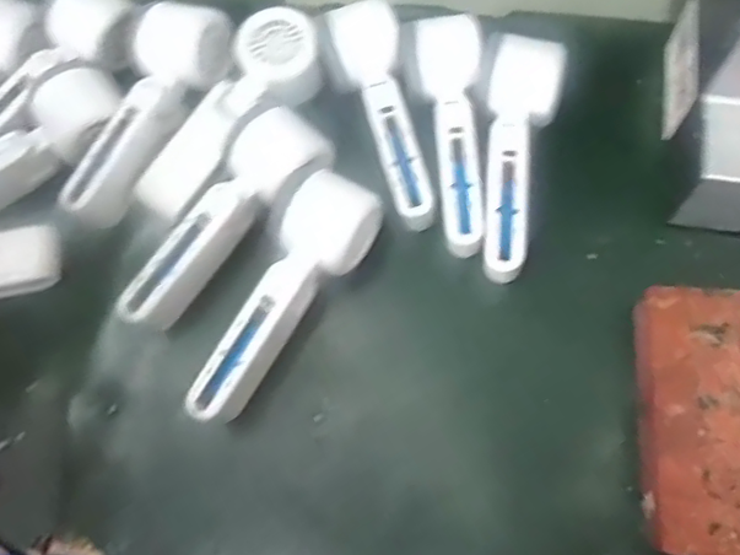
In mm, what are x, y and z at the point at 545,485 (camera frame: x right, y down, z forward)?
(105, 121, 417)

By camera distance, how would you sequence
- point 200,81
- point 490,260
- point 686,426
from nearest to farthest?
point 686,426, point 490,260, point 200,81

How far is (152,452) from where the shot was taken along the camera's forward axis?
0.45 metres

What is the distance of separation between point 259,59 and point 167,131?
0.268 ft

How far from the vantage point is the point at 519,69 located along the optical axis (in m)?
0.44

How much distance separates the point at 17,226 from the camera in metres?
0.48

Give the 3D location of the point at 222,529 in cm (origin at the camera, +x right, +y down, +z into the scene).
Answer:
(-8.5, 14.6, 42.9)

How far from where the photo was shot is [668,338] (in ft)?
1.28

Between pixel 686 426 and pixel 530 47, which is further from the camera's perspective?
pixel 530 47

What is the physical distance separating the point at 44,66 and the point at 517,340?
38.1 centimetres

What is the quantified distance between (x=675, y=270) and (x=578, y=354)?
8.6 cm

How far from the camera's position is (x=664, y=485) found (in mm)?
369

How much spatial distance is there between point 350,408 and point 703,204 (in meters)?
0.25

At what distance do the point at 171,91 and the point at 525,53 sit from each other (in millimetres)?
245

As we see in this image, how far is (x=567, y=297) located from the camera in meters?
0.44

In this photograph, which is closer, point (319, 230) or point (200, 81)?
point (319, 230)

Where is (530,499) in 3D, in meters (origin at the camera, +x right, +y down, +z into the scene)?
(0.095, 0.128, 0.415)

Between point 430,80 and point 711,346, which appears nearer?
point 711,346

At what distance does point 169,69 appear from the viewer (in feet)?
1.55

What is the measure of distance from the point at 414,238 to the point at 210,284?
0.14 meters

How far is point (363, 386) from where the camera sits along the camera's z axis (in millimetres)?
443

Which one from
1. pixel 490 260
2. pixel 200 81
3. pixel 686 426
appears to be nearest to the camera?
pixel 686 426

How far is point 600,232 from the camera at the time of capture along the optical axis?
449mm
